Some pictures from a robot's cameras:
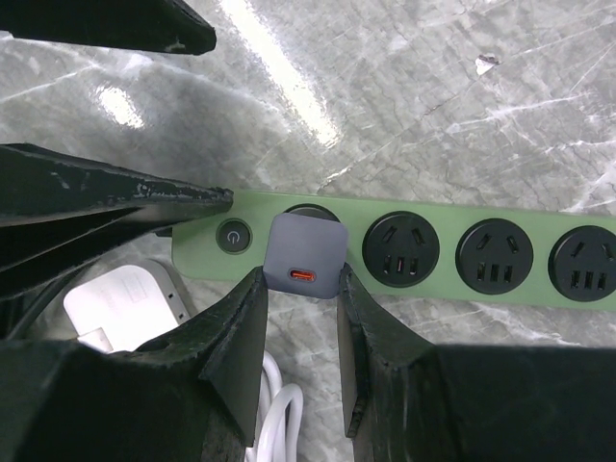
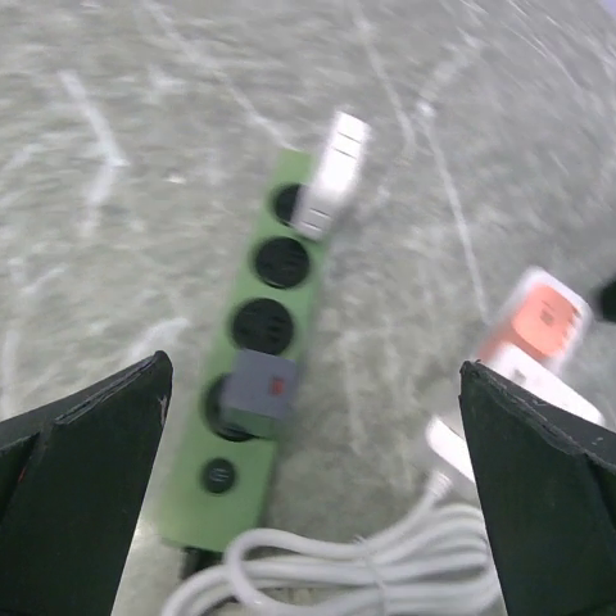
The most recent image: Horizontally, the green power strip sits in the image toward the left.
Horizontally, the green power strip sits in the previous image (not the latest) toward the left.
